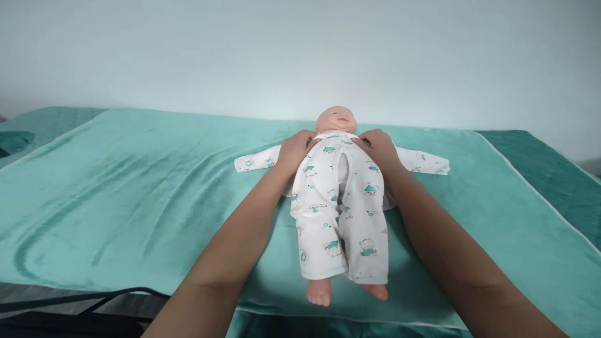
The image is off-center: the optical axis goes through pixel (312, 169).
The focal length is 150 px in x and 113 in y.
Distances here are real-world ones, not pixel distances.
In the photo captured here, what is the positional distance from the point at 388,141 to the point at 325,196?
20.9 cm

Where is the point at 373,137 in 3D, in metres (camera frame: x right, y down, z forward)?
(0.132, -0.090, 0.314)

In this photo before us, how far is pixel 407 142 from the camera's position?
1.498 ft

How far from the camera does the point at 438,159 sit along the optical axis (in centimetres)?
38.5

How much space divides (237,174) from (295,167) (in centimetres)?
18.1

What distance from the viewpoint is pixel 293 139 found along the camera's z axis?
0.315 metres

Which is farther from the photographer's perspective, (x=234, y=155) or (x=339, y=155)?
(x=234, y=155)

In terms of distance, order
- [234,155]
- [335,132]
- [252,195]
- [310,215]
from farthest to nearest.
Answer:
[234,155]
[335,132]
[252,195]
[310,215]

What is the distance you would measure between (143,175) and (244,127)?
313 millimetres

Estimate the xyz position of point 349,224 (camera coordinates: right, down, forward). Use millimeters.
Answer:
(59, 111, 225)

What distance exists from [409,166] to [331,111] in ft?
0.897

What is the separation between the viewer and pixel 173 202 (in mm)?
322

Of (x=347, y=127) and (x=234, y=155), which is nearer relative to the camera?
(x=347, y=127)

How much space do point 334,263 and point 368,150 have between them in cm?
26.8

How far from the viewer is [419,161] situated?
0.373 metres

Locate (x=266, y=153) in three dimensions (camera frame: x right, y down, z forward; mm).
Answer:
(-113, -51, 361)

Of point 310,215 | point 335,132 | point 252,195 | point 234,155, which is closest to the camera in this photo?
point 310,215

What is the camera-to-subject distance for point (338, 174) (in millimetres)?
265

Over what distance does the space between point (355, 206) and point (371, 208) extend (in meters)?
0.026

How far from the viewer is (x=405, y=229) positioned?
278 mm

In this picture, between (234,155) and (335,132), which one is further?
(234,155)

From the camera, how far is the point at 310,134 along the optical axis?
1.059 feet

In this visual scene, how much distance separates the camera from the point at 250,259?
0.231m
